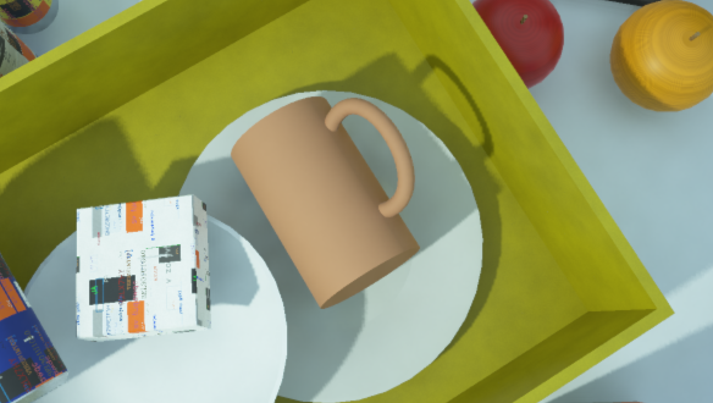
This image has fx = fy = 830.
Range to the spot at x=28, y=54 in centimetres? Digits only.
Answer: 53.7
Range to the spot at x=712, y=71 in centimetres? Digits only.
Answer: 53.5
Range to the box @ x=143, y=269 in centimetres? Digits only.
Answer: 48.0
